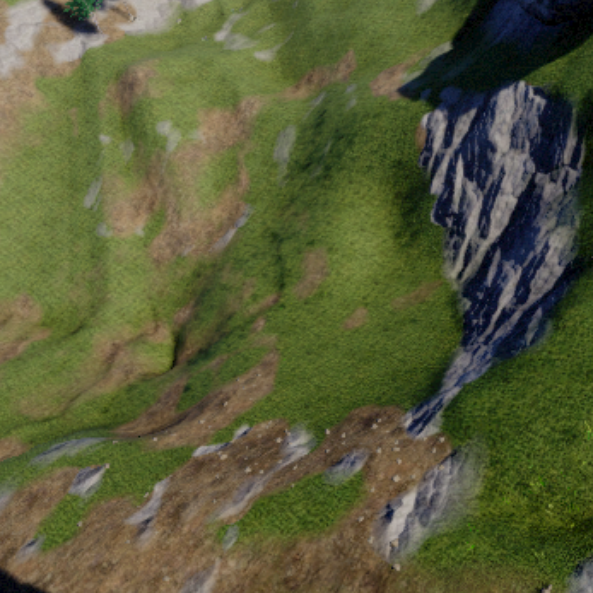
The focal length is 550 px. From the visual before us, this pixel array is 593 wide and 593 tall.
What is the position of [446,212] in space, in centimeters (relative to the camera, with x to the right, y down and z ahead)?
(968, -525, 3441)

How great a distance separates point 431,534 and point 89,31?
65.4 meters

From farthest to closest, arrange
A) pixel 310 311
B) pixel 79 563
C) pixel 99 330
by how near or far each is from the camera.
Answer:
pixel 99 330 > pixel 310 311 > pixel 79 563

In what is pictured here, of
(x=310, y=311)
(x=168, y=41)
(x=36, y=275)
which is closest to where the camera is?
(x=310, y=311)

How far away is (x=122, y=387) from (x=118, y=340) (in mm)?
5799

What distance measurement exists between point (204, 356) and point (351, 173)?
56.5 ft

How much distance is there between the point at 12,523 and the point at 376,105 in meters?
35.1

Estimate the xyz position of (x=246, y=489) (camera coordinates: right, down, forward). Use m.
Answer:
(-2.02, 8.22, 22.95)

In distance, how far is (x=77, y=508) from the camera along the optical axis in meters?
25.8

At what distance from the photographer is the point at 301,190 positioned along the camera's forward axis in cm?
4492

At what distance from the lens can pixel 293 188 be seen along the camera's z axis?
4585cm

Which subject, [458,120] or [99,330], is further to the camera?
[99,330]

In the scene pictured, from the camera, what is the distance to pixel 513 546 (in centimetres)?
1554

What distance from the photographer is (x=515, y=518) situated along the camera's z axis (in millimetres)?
16779

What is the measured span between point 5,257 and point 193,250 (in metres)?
18.1

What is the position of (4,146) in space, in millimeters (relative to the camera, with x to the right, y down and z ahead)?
(-28000, -14332, 58840)

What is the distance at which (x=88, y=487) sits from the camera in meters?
26.8

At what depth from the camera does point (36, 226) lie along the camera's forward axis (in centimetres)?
5465

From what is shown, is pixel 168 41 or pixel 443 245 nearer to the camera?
pixel 443 245

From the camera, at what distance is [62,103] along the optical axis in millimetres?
61104

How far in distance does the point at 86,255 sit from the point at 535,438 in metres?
43.5

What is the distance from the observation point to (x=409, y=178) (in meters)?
38.4

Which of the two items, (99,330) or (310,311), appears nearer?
(310,311)
